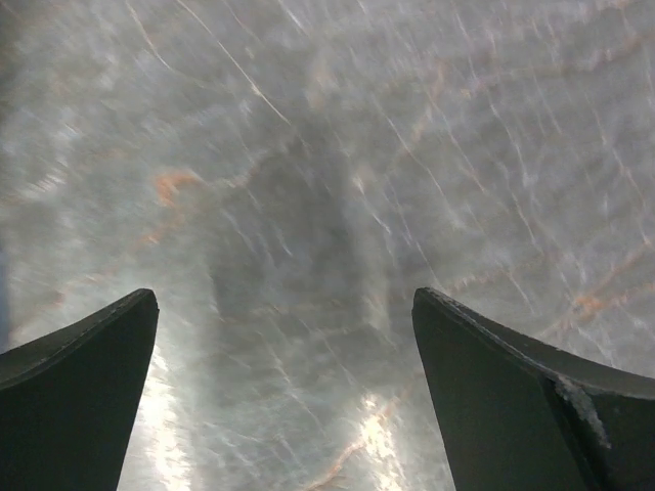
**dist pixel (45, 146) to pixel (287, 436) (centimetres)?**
16.4cm.

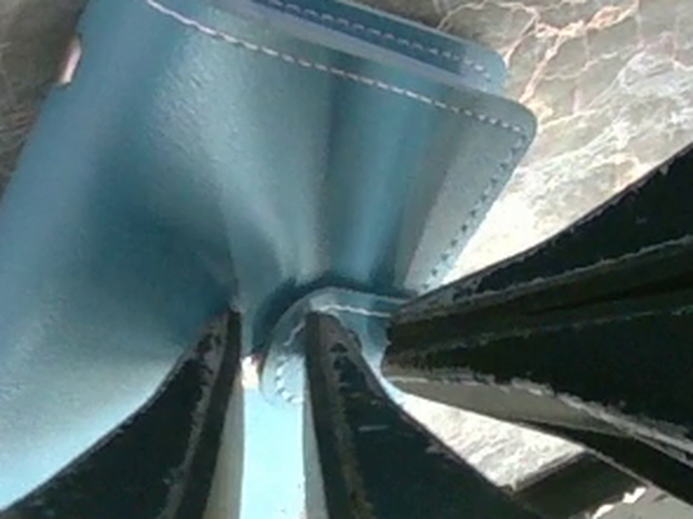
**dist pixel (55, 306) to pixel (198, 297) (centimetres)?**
2.0cm.

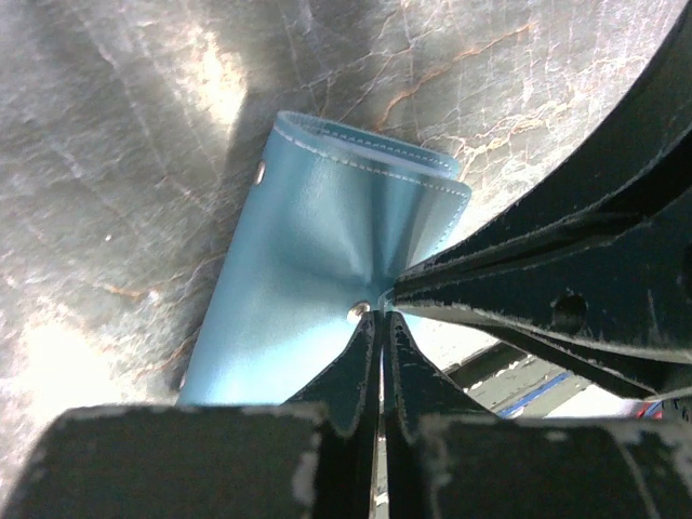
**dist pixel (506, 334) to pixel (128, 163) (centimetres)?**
11.3cm.

